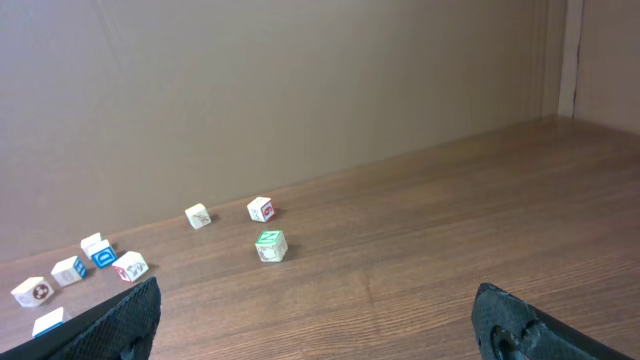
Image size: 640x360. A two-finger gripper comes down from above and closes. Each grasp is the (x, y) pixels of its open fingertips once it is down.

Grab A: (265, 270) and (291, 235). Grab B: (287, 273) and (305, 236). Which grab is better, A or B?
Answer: A

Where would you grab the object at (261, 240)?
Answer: [[253, 267], [287, 236]]

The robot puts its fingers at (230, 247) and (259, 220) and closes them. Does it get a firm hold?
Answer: No

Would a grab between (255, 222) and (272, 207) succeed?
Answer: Yes

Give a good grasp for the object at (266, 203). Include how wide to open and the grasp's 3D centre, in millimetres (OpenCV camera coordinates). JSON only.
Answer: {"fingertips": [[241, 222], [283, 205]], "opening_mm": 74, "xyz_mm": [-89, 58, 538]}

